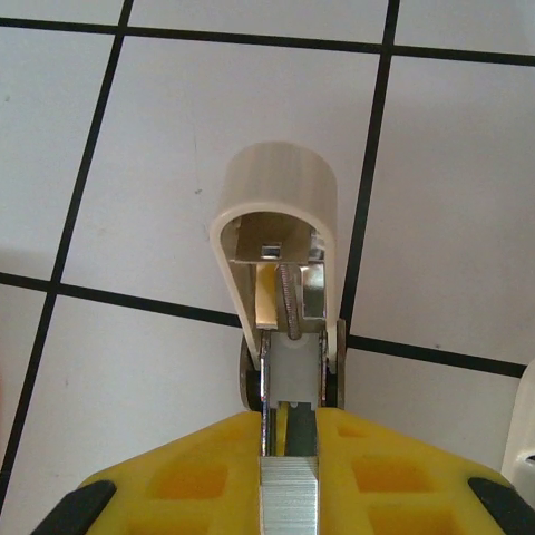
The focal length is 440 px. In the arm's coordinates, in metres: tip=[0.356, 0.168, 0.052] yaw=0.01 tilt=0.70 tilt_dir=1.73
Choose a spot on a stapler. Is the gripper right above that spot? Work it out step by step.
Stapler: pixel (279, 251)
Where the gripper would land: (295, 426)
Gap right in the picture ≈ 0.002 m
Gap up in the picture ≈ 0.034 m
Picture right, in the arm's axes = (cos(yaw), sin(yaw)) = (cos(0.01), sin(0.01)) = (1.000, 0.010)
Picture up, in the arm's axes = (-sin(yaw), cos(yaw)) = (-0.010, 1.000)
Move = gap right × picture right + gap up × picture up = 0.002 × (1.000, 0.010) + 0.034 × (-0.010, 1.000) = (0.002, 0.034) m
Goal = tip + move = (0.356, 0.168) + (0.002, 0.034) = (0.358, 0.202) m
Distance to move = √(0.002² + 0.034²) = 0.034 m
Lined up (within 0.02 m)? 0.034 ≥ 0.02, so no
